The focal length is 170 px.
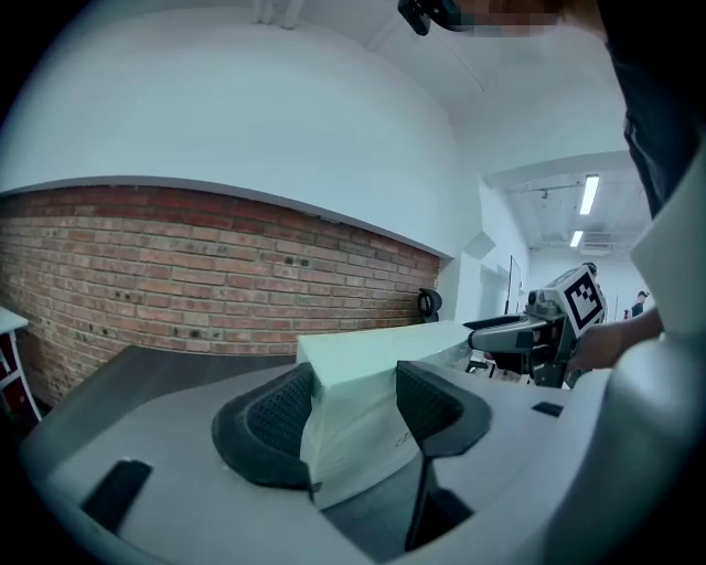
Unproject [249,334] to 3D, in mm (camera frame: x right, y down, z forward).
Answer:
(-462, 238, 643)

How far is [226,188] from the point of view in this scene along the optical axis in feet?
1.566

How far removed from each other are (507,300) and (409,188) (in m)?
1.855

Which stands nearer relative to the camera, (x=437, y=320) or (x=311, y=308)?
(x=311, y=308)

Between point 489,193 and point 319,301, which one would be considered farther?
point 489,193

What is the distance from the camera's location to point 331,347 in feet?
0.355

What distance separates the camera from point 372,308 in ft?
3.173

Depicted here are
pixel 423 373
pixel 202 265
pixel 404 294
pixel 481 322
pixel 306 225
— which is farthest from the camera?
pixel 404 294

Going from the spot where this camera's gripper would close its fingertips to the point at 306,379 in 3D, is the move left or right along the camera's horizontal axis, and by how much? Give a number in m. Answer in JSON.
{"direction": "left", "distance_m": 0.037}

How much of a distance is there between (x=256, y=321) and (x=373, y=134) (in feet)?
3.709

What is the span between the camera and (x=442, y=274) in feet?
4.109

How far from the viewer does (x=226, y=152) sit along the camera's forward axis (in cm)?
43.2

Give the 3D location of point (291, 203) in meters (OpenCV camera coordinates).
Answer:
(-0.257, -0.316, 0.620)

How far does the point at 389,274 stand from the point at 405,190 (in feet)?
1.677

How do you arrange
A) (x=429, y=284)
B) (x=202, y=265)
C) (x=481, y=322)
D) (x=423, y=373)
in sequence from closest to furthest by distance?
(x=423, y=373), (x=481, y=322), (x=202, y=265), (x=429, y=284)

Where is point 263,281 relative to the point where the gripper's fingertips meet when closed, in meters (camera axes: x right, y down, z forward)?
(-0.405, -0.049, 0.557)

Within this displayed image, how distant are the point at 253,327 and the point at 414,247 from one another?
42.52 inches

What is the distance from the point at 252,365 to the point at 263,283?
34.9cm

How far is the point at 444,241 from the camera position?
1.087 m

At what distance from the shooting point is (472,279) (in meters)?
1.237

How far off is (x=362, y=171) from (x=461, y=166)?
1.124 metres

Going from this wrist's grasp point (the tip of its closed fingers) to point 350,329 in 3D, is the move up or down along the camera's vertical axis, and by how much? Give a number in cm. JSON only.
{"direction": "down", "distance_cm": 21.6}

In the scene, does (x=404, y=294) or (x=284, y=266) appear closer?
(x=284, y=266)

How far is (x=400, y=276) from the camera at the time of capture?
1.073 m

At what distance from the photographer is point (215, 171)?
425 mm

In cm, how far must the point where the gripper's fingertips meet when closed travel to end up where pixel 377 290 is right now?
88.1

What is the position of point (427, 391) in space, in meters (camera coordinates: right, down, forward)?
(0.034, 0.051, 0.066)
